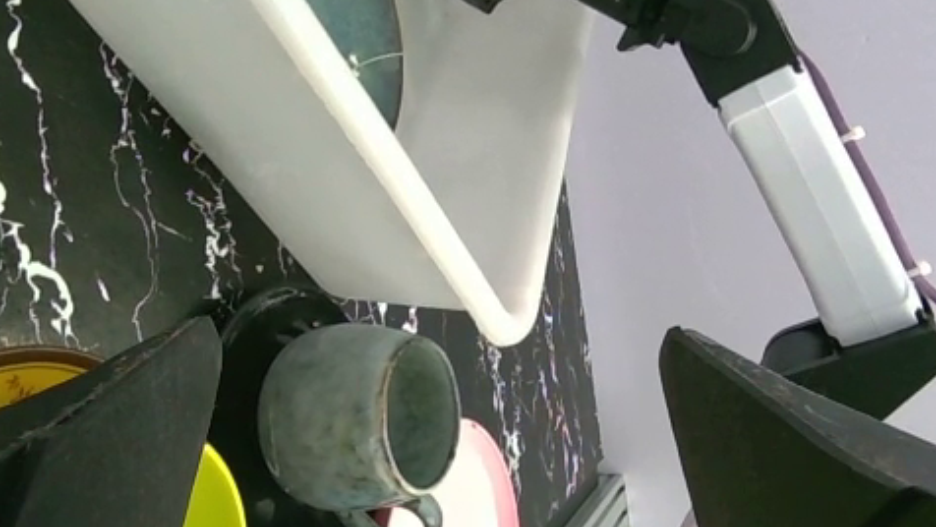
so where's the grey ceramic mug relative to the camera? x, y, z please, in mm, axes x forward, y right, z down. (357, -43, 74)
